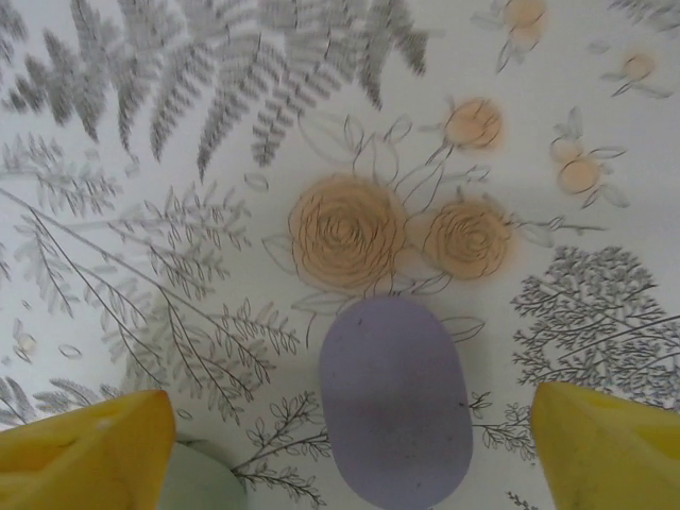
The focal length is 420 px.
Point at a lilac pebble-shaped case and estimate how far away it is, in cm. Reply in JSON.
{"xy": [396, 398], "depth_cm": 13.4}
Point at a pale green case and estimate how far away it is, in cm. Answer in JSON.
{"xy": [196, 482], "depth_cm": 12.3}
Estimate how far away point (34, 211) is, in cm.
15.2
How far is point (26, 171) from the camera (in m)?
0.15
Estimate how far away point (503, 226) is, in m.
0.14
